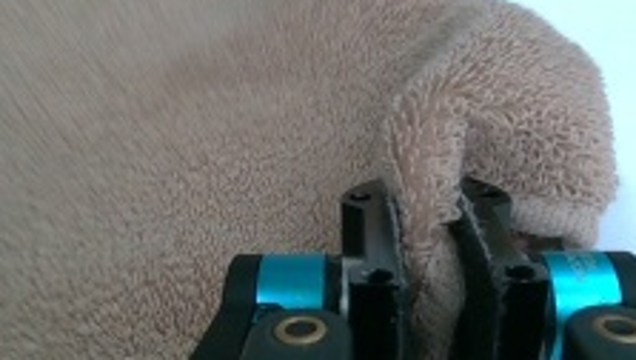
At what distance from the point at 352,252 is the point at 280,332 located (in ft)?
0.092

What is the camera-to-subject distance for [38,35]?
18.1 cm

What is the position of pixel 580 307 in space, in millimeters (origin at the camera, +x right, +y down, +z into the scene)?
(34, 16, 77)

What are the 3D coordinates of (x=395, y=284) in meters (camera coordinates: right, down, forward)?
(0.010, 0.013, 0.078)

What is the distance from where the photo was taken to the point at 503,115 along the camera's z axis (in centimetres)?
11.6

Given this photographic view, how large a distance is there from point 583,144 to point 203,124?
0.303 feet

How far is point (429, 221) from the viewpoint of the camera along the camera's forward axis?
0.099m

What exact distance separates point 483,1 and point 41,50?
121 millimetres

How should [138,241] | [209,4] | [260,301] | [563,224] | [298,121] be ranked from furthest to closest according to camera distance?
[209,4] → [298,121] → [138,241] → [563,224] → [260,301]

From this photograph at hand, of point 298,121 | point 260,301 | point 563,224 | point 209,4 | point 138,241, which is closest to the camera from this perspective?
point 260,301

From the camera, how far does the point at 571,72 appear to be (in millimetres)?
124

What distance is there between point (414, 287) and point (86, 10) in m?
0.138

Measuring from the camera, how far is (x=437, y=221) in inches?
3.90

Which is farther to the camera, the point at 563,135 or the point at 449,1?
the point at 449,1

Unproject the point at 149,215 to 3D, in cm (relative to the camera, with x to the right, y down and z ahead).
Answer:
(-3.7, 0.8, 14.1)

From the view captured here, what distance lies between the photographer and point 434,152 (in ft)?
0.354

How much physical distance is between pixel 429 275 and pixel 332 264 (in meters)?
0.017

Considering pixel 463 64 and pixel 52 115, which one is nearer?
pixel 463 64

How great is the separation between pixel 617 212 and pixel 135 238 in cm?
10.9

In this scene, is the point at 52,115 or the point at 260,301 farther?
the point at 52,115

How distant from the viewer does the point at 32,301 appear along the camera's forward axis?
12.7 cm

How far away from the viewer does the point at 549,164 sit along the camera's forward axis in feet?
0.379

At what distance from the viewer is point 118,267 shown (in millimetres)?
131
